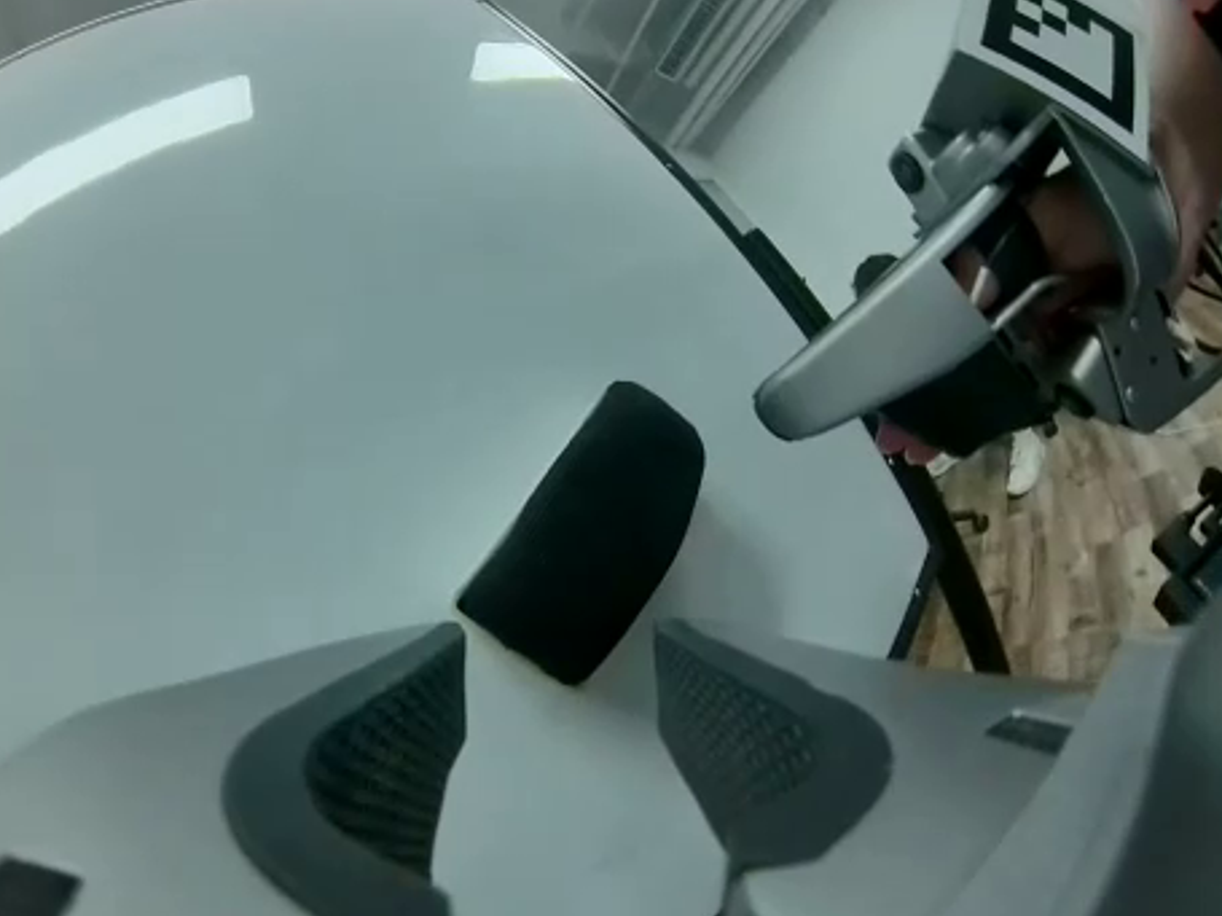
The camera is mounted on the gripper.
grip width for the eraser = 5.2 cm
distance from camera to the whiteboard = 12.8 cm
